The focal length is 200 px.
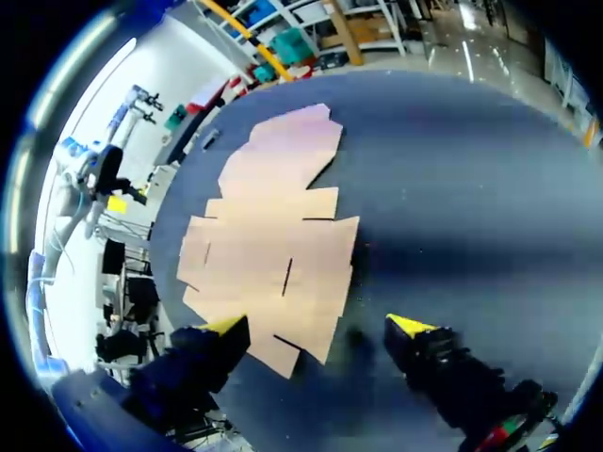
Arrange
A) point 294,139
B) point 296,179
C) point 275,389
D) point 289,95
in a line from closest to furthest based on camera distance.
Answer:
point 275,389 → point 296,179 → point 294,139 → point 289,95

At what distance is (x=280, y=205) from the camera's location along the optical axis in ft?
0.863

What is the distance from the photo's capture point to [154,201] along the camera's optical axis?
2081mm

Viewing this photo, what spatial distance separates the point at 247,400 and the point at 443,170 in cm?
38.6

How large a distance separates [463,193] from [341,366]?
21.3cm

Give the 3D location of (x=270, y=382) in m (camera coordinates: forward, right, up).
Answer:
(0.195, -0.055, -0.174)

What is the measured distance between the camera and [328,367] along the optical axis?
172 millimetres

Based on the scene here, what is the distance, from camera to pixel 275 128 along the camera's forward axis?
33.9 cm

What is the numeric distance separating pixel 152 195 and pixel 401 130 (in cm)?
300.9

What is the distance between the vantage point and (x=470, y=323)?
0.122 meters

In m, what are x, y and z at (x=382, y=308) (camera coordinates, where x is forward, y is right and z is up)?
(0.168, 0.061, -0.061)

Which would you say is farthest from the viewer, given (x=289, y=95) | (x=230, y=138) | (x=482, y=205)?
(x=230, y=138)

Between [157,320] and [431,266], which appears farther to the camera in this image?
[157,320]

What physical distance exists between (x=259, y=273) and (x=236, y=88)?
3748mm

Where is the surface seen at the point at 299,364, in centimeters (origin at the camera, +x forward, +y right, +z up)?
(18.7, -1.8, -13.5)

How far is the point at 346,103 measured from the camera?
27.2 centimetres

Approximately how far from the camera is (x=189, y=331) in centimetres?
7.6

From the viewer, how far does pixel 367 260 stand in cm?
18.7

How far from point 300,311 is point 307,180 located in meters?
0.164

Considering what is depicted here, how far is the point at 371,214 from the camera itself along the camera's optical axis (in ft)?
0.653

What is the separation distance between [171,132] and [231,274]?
7.577 ft

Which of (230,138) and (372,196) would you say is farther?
(230,138)

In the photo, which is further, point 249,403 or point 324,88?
point 324,88
